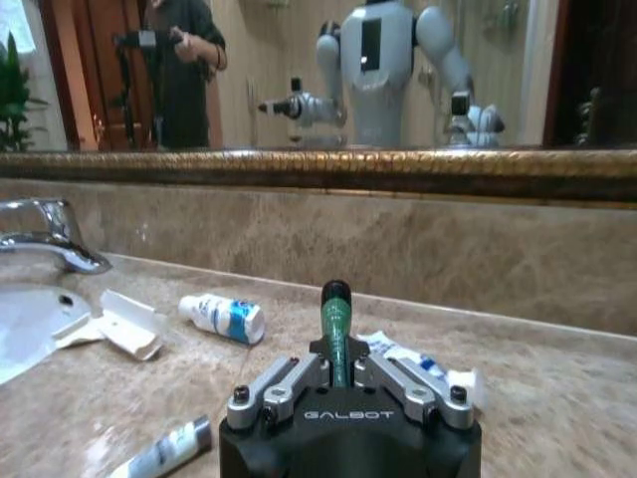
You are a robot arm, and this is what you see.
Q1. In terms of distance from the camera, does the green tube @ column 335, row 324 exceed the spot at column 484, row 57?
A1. Nope.

